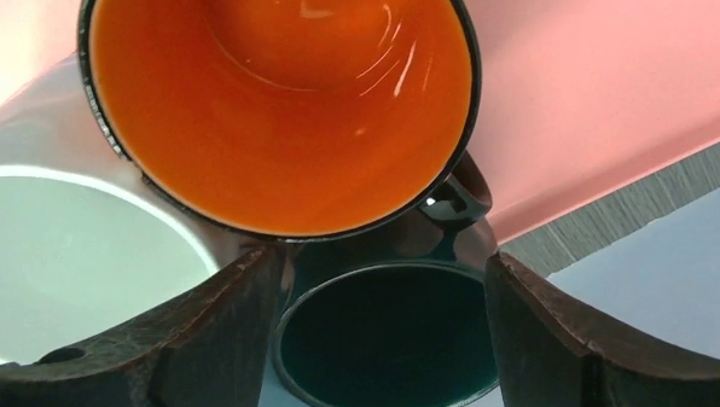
Prompt: Let me know the depth of point <622, 395>. In cm, please. Don't use digits.
Response: Six centimetres.

Prompt: is point <539, 249> behind point <56, 269> depth-wise
Response: Yes.

Prompt: Give me the range from the camera to point <149, 320>. In cm, please. Don't use digits.
Response: Nine centimetres.

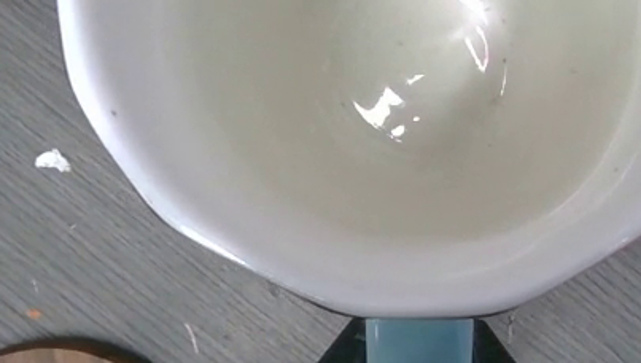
Prompt: Let me know the depth of point <627, 164>. In cm, please. Don't use digits.
Response: Eight centimetres.

Prompt: is point <18, 247> behind point <186, 201> depth-wise
Response: Yes.

Prompt: Give me the range from the camera to point <167, 261>. In cm, please. Don't use digits.
Response: Twenty-one centimetres.

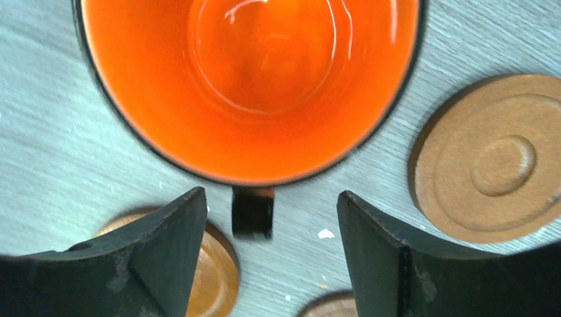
Prompt: Let me know the depth of point <352, 179>. In cm, please. Don't use digits.
Response: Nineteen centimetres.

Prompt: is point <32, 176> behind point <534, 49> depth-wise
Response: Yes.

Prompt: Give me the range from the camera to point <185, 51>. In cm, please. Don't use digits.
Response: Fourteen centimetres.

